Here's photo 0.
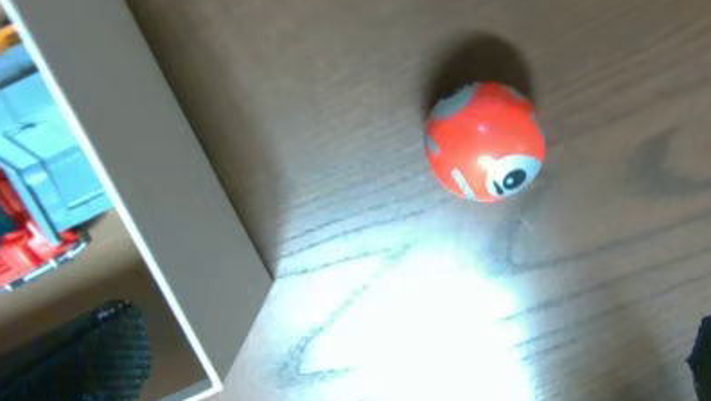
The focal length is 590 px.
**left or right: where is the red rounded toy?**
Right.

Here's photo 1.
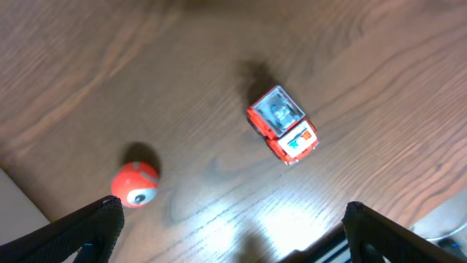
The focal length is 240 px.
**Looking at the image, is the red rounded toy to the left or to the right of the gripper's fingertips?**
Left.

